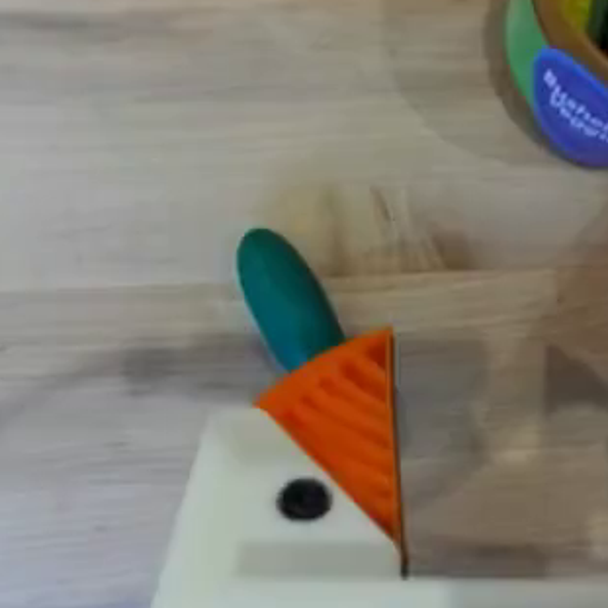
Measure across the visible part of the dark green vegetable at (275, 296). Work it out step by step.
Real size ≈ 3.2 cm
Opposite edges: (250, 310), (315, 277)
Apparent size = √((315 − 250)² + (310 − 277)²) = 73 px
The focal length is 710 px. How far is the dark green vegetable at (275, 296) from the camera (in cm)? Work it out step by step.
Depth = focal length × real size ÷ apparent size = 710 × 3.2 ÷ 73 = 31.1 cm
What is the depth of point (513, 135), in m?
0.37
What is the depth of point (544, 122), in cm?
34.5
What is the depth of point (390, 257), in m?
0.35
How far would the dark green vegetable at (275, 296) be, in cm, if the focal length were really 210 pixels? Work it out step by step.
Depth = focal length × real size ÷ apparent size = 210 × 3.2 ÷ 73 = 9.2 cm
